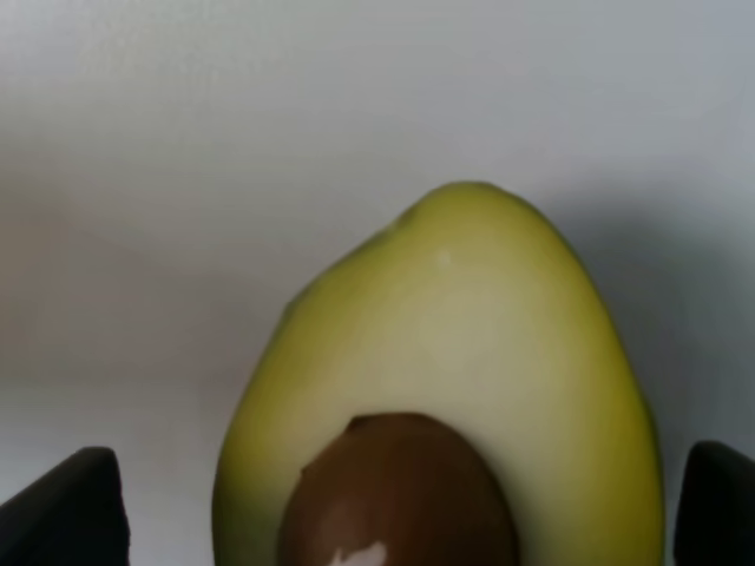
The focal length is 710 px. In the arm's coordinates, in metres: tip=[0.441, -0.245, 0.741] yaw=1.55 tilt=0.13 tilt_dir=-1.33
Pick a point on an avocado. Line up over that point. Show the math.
Avocado: pixel (471, 354)
Going straight down, the gripper lands at: (402, 470)
Error right in the picture: about 0.010 m
Error up in the picture: about 0.025 m
Picture right, in the arm's axes = (cos(yaw), sin(yaw)) = (cos(1.55), sin(1.55)) = (0.021, 1.000)
Picture up, in the arm's axes = (-sin(yaw), cos(yaw)) = (-1.000, 0.021)
Move = error right * picture right + error up * picture up = 0.010 * (0.021, 1.000) + 0.025 * (-1.000, 0.021) = (-0.025, 0.011) m
New position = tip + move = (0.441, -0.245) + (-0.025, 0.011) = (0.416, -0.234) m
Distance to move = sqrt((-0.025)^2 + 0.011^2) = 0.027 m
Lined up before moving (within 0.02 m)? 0.027 >= 0.02, so no
